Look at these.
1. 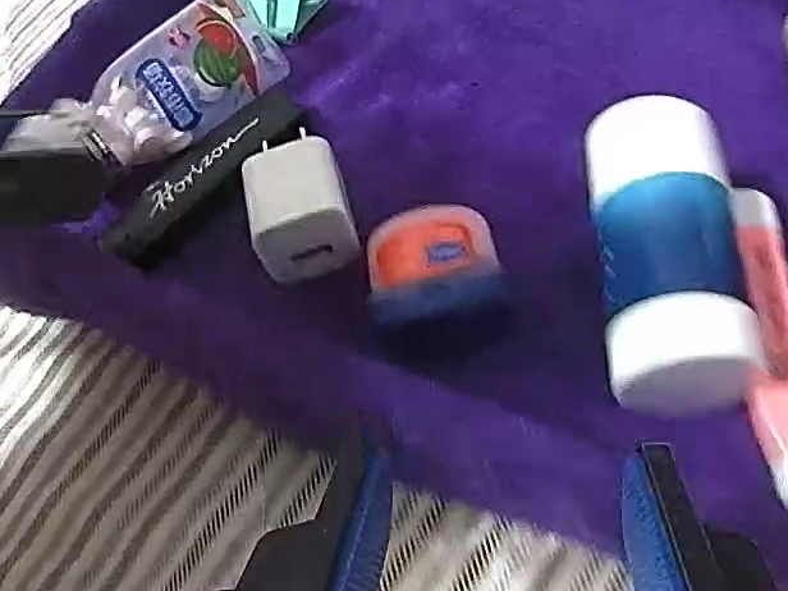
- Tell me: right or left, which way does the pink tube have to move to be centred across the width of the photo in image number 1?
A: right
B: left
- B
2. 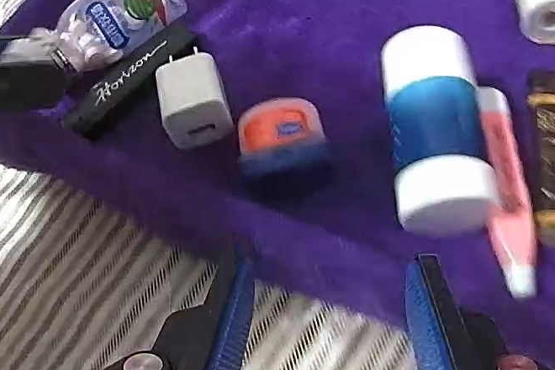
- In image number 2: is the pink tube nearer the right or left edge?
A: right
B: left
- A
